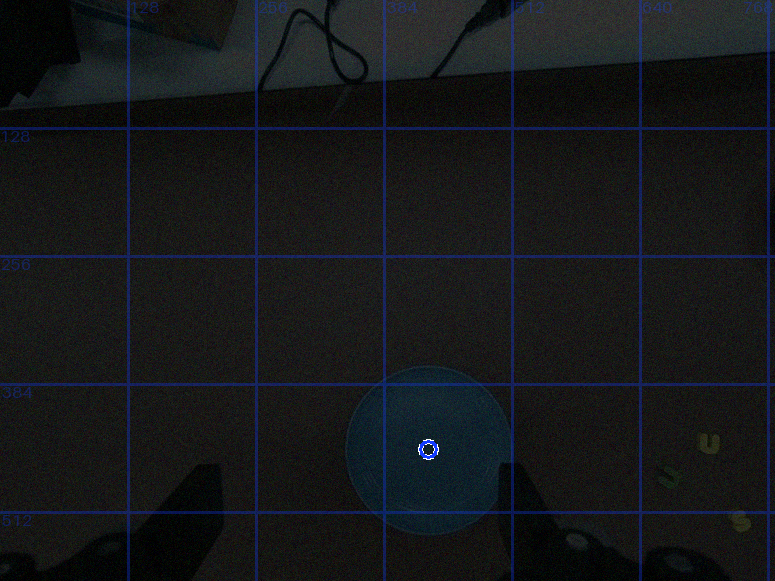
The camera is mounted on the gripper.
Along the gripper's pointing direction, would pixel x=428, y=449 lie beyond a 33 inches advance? No.
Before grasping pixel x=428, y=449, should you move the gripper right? Yes.
